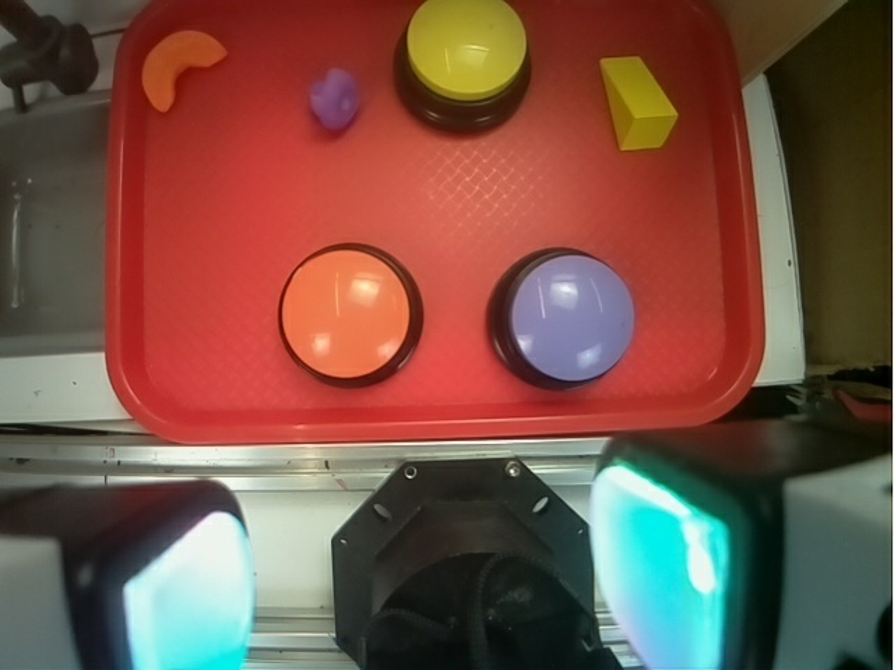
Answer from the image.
1. What is the distance between the camera and the purple button @ (565, 317)?
~25 cm.
2. the yellow wedge @ (640, 102), width
~3 cm.
3. gripper aperture needed for the orange button @ (348, 311)?
~8 cm.
4. How far does the camera sit from the red tray @ (222, 278)?
~28 cm.
